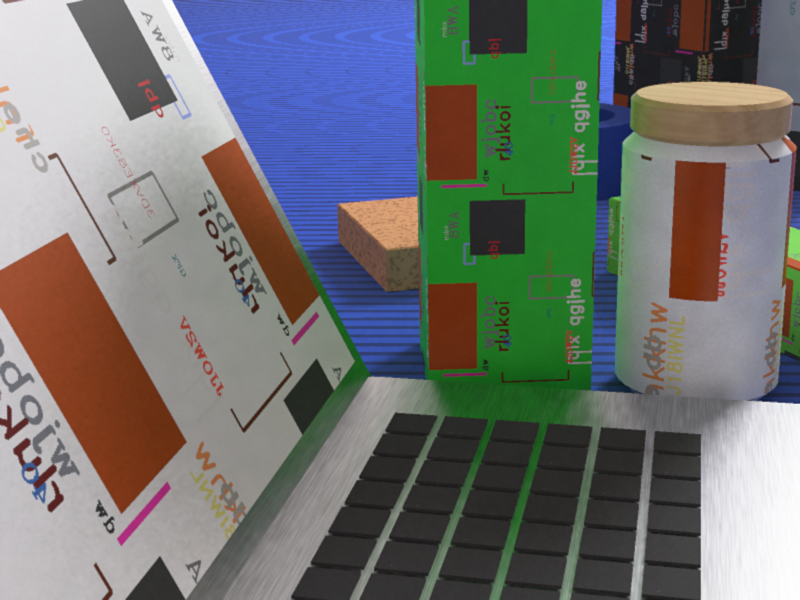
Along the optical axis, pixel 207,46 is offset behind the jar at 704,240 by 1.193 m.
Pixel 396,13 is at a depth of 2.032 m.
The distance from the camera to pixel 92,573 is 0.307 m.
From the lens, pixel 495,499 is about 0.405 m away.
Between pixel 595,175 and pixel 94,376, the one lying at greater depth is pixel 595,175.
The actual distance between pixel 40,581 and the jar at 704,240 is close to 0.281 m.
